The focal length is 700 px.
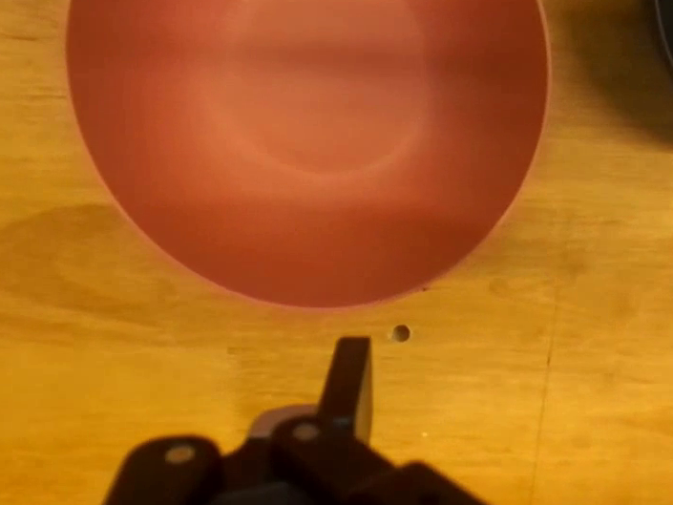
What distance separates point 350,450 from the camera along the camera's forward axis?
0.109 meters

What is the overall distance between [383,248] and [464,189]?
0.140 ft

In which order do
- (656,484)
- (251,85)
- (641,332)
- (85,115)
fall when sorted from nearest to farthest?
(85,115) → (251,85) → (641,332) → (656,484)

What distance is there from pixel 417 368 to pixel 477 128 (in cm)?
13.5

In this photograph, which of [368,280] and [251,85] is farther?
[251,85]

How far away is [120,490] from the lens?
0.336 ft

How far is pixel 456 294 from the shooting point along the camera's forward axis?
34.8cm

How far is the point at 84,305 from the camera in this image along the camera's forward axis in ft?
1.184

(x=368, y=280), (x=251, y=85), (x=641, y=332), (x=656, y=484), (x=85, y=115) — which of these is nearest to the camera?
(x=85, y=115)

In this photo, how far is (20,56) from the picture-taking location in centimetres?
31.9

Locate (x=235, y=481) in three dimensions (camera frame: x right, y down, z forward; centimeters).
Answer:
(-1.6, 3.6, 11.2)

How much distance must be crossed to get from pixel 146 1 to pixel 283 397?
200 millimetres

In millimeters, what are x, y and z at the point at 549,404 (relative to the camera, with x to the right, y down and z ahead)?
(116, 83, 369)

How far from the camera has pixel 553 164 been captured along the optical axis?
321 mm

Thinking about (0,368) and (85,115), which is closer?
(85,115)

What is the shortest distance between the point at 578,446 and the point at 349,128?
0.218m

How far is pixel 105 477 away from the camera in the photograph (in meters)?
0.399

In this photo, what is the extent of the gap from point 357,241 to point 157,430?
16.5 cm

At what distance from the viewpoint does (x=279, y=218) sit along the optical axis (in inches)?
12.42

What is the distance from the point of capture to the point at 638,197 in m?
0.324

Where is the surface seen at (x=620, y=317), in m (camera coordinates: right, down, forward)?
(0.148, 0.034, 0.347)

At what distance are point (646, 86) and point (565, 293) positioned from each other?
0.106m

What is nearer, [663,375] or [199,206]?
[199,206]
